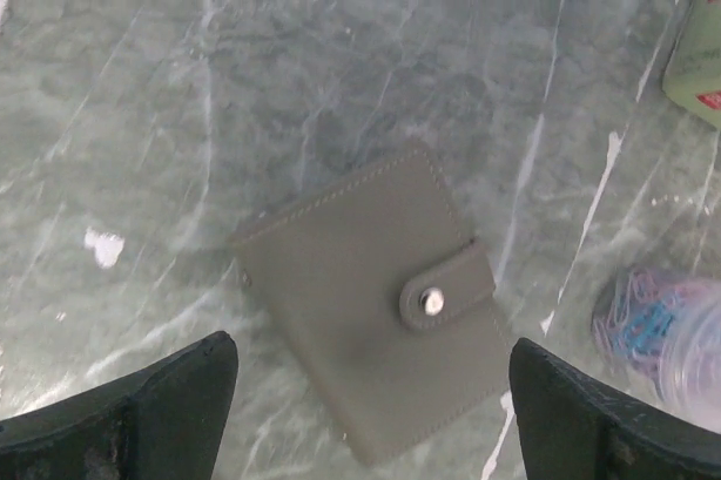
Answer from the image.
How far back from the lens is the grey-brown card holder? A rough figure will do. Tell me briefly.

Roughly 7 in.

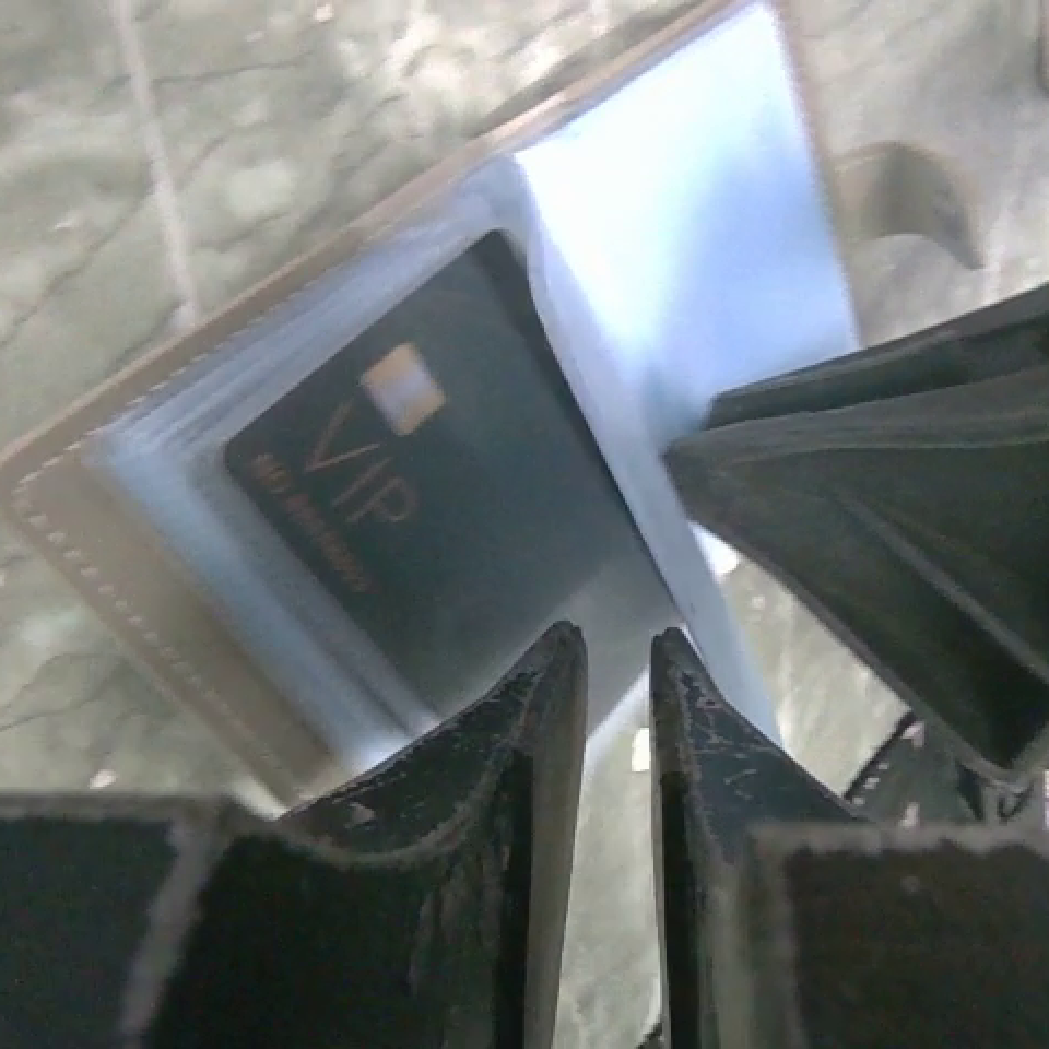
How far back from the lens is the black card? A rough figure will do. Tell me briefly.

Roughly 6 in.

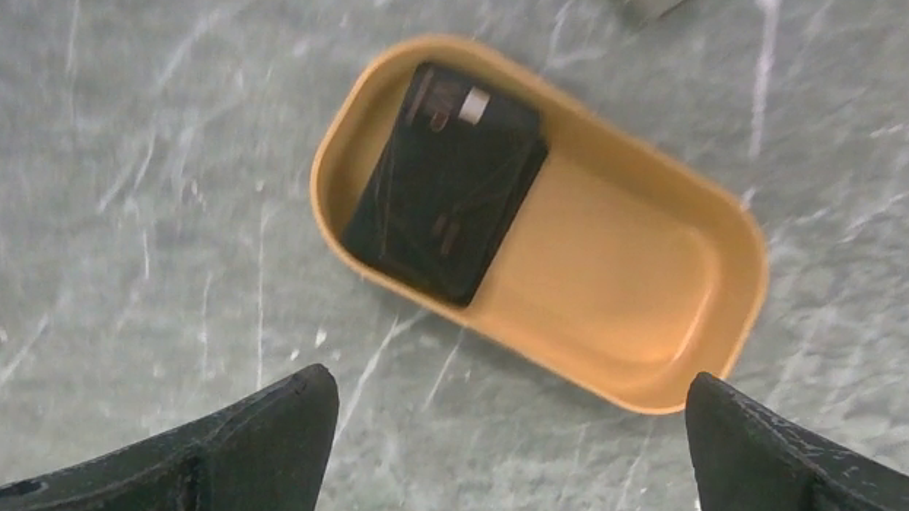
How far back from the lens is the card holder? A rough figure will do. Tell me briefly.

Roughly 10 in.

